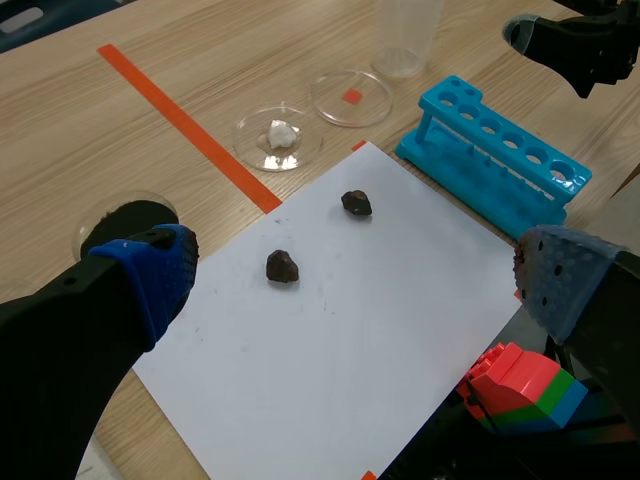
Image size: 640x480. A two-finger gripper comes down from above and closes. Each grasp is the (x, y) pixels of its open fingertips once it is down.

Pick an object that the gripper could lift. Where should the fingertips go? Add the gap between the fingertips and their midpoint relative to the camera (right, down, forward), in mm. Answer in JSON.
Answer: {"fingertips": [[330, 201], [383, 211]], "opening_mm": 49, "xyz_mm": [30, -37, 360]}

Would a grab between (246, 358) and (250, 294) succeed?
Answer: No

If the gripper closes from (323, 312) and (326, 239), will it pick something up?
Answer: No

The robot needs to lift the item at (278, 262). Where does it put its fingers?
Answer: [[254, 272], [310, 267]]

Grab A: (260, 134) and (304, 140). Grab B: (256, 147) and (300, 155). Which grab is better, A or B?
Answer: A

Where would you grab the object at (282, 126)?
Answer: [[256, 140], [306, 138]]

